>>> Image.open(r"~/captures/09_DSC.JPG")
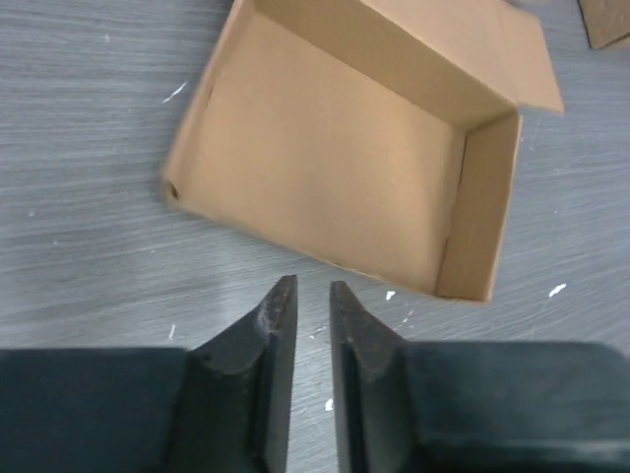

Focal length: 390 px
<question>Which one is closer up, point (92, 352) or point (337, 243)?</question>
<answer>Point (92, 352)</answer>
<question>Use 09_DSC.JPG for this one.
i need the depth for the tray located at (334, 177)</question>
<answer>0.334 m</answer>
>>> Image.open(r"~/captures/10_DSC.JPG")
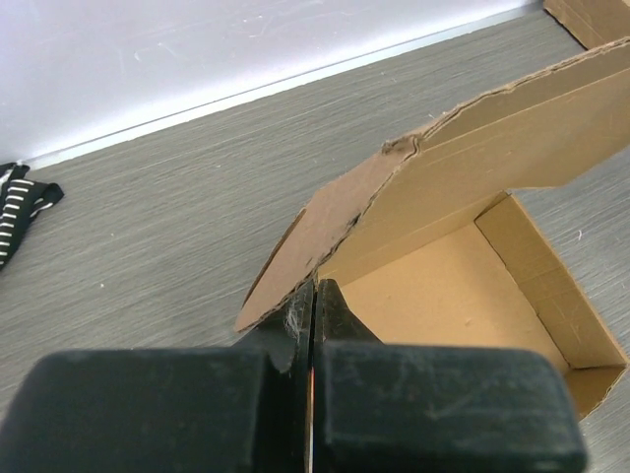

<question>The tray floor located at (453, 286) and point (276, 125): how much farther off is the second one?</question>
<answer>0.062 m</answer>
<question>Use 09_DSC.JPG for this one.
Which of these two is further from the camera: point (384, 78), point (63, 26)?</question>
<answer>Point (384, 78)</answer>
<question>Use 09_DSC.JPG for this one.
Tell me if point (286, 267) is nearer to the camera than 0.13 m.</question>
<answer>No</answer>
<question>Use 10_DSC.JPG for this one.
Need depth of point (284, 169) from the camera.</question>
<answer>0.438 m</answer>
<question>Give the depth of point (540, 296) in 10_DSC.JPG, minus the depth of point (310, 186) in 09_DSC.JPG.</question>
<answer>0.059 m</answer>
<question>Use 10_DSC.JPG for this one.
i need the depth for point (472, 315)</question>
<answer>0.387 m</answer>
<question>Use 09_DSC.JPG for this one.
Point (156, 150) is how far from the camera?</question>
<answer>0.274 m</answer>
